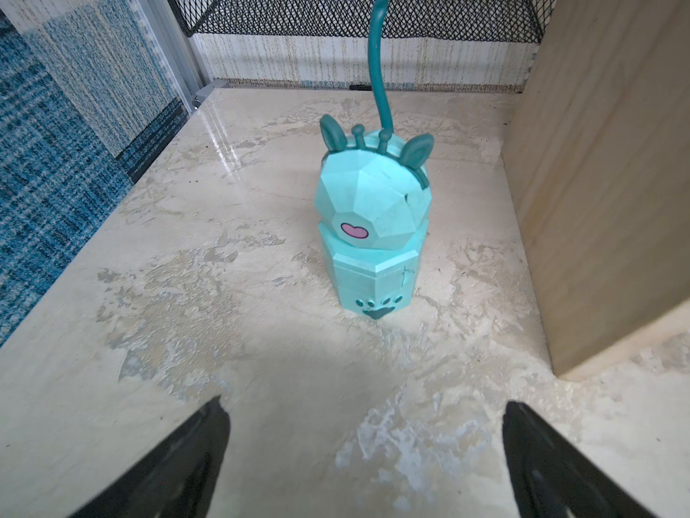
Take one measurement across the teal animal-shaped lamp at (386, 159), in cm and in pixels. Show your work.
Actual size: about 4.6 cm
Edge pixels: (325, 155), (425, 162)
Size in pixels = sqrt((425 - 325)^2 + (162 - 155)^2) = 100 px
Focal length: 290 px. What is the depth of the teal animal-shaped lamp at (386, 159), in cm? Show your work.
Distance from the camera = focal length * actual size / size in pixels = 290 * 4.6 / 100 = 13.3 cm
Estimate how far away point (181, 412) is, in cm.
15.6
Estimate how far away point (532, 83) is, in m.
0.225
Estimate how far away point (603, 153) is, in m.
0.136
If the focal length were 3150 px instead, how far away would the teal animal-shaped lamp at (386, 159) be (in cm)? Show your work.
Distance from the camera = focal length * actual size / size in pixels = 3150 * 4.6 / 100 = 144.9 cm
